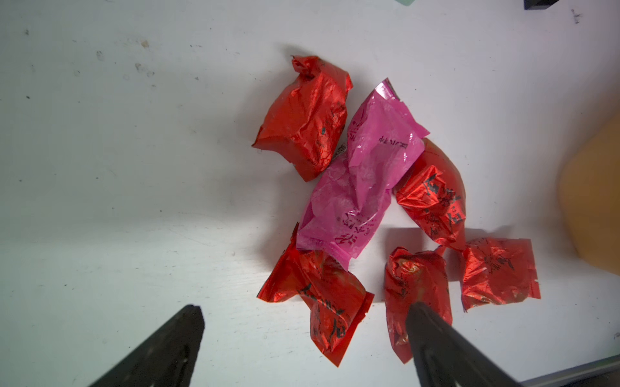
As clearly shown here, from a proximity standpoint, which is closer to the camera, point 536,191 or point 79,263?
point 79,263

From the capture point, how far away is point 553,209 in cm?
25.0

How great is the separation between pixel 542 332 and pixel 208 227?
0.397 meters

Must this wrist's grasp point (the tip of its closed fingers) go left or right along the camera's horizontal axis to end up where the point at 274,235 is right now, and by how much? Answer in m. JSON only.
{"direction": "left", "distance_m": 0.027}

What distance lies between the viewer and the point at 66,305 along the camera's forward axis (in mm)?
144

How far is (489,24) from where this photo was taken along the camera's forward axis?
0.688 feet

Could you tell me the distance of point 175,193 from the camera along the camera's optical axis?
0.155 meters

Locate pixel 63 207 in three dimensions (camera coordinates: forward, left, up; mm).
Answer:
(139, 158, -10)

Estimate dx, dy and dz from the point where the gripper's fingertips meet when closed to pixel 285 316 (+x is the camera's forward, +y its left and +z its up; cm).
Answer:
(8.6, 1.9, -4.8)

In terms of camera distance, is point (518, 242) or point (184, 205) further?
point (518, 242)

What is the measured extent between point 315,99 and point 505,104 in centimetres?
21.6

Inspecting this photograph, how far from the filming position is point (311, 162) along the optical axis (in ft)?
0.517

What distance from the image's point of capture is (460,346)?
68mm

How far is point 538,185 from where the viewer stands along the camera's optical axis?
0.242m

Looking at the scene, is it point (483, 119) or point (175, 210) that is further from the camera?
point (483, 119)

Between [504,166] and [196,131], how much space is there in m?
0.295

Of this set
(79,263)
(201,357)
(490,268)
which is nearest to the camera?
(79,263)

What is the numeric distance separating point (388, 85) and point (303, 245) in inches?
4.68

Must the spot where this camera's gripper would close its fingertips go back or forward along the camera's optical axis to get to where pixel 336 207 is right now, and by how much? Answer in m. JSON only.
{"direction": "forward", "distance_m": 0.049}

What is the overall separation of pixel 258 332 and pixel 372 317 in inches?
4.10

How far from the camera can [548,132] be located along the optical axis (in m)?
0.239

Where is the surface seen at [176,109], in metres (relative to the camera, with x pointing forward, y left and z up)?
(0.151, 0.092, 0.053)

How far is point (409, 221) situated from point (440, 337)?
0.142 m

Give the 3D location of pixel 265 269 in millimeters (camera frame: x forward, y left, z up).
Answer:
(175, 34, -59)

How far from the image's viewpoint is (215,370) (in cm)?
17.1

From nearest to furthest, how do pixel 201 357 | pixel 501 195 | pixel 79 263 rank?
pixel 79 263, pixel 201 357, pixel 501 195

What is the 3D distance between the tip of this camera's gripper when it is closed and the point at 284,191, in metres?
0.095
